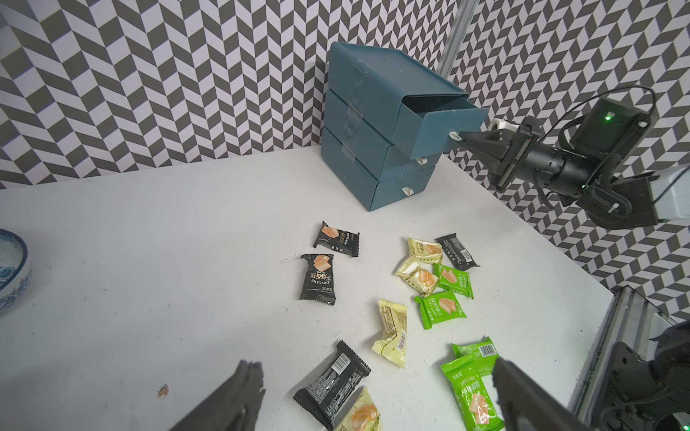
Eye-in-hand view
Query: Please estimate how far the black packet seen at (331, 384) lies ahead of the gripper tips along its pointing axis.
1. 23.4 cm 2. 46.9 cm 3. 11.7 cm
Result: 3.
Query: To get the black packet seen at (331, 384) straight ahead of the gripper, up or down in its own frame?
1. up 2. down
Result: 2.
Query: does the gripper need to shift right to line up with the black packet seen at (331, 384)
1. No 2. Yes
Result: 1.
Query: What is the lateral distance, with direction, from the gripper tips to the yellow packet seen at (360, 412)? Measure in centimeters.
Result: Left: 0.2 cm
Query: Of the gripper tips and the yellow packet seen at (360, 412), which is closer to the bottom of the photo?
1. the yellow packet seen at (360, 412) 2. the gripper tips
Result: 1.
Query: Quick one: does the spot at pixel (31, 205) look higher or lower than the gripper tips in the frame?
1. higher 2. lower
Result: 1.
